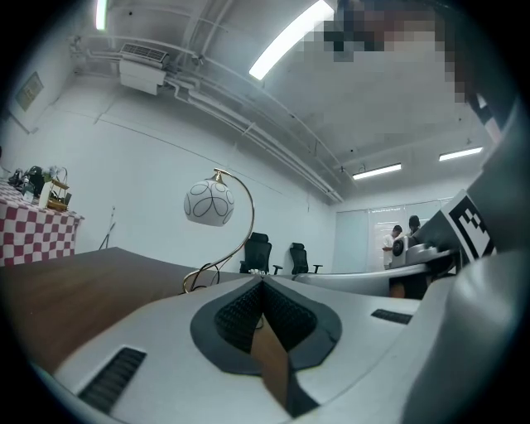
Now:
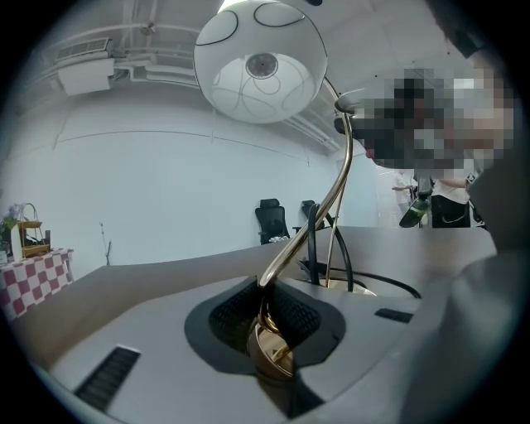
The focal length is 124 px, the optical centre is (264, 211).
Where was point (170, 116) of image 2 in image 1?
[198, 139]
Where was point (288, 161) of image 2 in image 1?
[289, 204]
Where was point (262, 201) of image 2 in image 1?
[253, 234]
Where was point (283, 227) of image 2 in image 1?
[265, 262]
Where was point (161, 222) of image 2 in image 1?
[162, 225]
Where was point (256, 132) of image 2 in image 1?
[266, 172]
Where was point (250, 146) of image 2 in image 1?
[257, 183]
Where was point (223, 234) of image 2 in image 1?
[209, 253]
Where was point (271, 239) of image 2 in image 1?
[250, 270]
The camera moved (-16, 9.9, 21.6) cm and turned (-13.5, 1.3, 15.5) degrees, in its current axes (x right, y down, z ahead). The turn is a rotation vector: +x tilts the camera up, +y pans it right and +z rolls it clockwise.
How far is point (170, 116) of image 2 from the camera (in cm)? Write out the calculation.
Match in image 1: (198, 139)
Lens distortion: too large to triangulate
Estimated depth ≈ 124.0 cm
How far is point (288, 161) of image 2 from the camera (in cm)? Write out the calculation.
Match in image 1: (289, 204)
Lens distortion: small
With the camera's turn undone = (289, 204) rotated by (13.5, -1.3, -15.5) degrees = (280, 168)
Shift in x = 280 - 288 = -8 px, too small to triangulate
Estimated depth ≈ 251.1 cm
